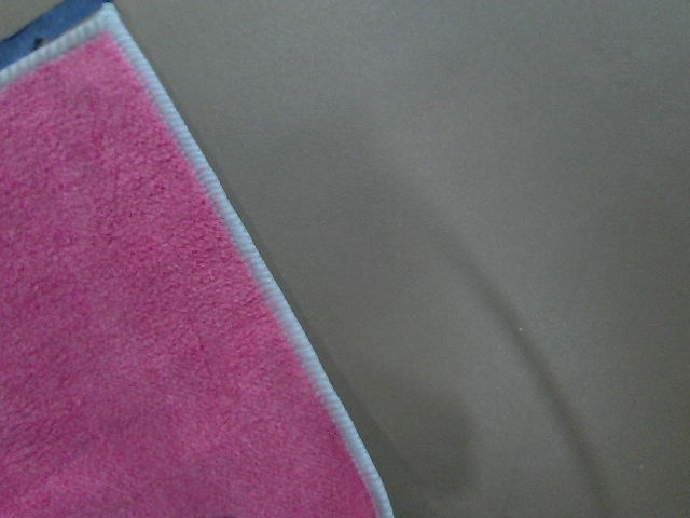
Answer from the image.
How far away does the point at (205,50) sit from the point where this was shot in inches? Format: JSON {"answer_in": 7.2}
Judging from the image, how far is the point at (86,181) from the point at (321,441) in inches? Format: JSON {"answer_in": 4.9}
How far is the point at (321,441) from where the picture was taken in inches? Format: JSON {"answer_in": 6.9}
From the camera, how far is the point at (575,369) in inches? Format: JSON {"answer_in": 7.0}
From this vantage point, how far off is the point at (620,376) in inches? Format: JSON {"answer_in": 7.0}
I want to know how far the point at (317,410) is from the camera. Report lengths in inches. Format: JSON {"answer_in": 6.9}
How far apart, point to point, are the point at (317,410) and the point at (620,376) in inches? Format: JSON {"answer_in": 4.3}
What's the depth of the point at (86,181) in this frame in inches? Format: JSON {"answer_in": 7.0}
